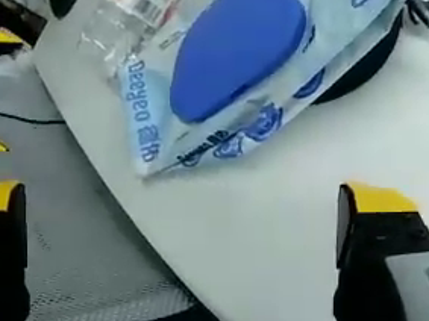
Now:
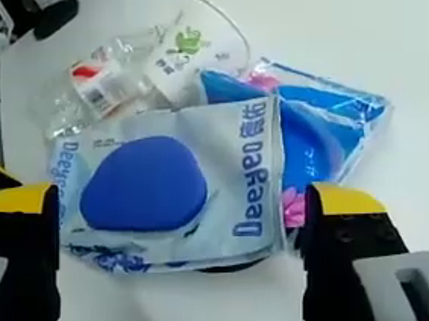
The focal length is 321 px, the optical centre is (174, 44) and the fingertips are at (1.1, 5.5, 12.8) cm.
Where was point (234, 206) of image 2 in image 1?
out of view
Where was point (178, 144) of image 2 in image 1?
out of view
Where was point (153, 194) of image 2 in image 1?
[249, 41]
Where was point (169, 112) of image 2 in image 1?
out of view
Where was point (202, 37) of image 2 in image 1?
out of view
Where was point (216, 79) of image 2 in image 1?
out of view
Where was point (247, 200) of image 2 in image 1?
out of view
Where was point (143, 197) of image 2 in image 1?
[240, 51]
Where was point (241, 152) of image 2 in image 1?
out of view
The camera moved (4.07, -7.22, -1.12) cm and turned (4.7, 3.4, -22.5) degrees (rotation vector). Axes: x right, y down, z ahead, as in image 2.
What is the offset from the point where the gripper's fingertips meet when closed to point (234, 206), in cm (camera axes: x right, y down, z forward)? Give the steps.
In image 1: out of view, so can't triangulate
Estimated depth ≈ 15.6 cm
Right of the camera ≈ 3.2 cm
Down from the camera ≈ 8.8 cm
Offset = (right, down, depth) - fingertips = (3.2, 8.8, 15.6) - (1.1, 5.5, 12.8) = (2.1, 3.3, 2.8) cm
Is that point where the fingertips would close? no
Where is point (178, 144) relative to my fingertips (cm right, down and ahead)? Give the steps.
In image 1: out of view, so can't triangulate
Estimated depth ≈ 21.2 cm
Right of the camera ≈ 0.2 cm
Down from the camera ≈ 6.9 cm
Offset = (right, down, depth) - fingertips = (0.2, 6.9, 21.2) - (1.1, 5.5, 12.8) = (-0.9, 1.4, 8.4) cm
Is that point where the fingertips would close? no
